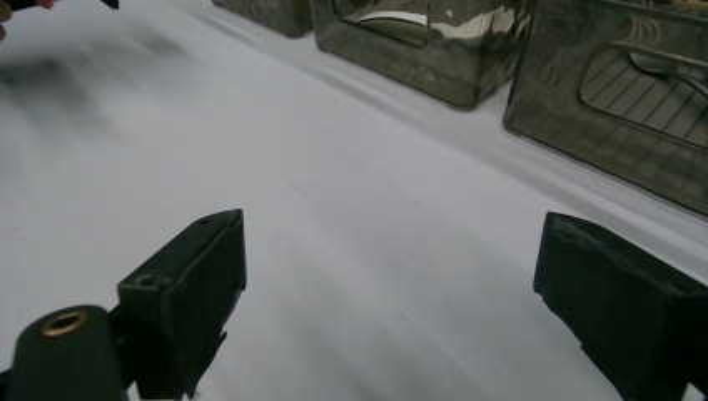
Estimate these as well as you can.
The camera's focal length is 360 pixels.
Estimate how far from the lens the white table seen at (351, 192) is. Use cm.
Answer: 18.3 cm
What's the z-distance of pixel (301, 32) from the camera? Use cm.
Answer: 30.9 cm
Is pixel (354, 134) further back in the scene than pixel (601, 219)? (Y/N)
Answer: Y
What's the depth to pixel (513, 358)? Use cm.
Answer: 12.5 cm
